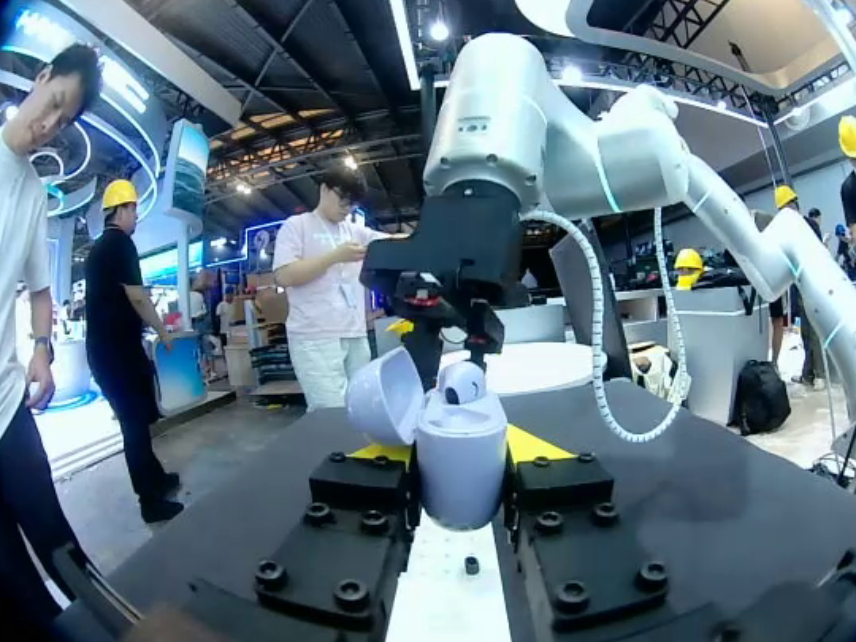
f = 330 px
Operator: How far should the jaws open to grab the earbud? Reply in plain English.
Robot: The width of the earbud is 14mm.
Operator: the depth at the earbud? Reply in plain English.
Robot: From the lens, the earbud is about 96mm away.
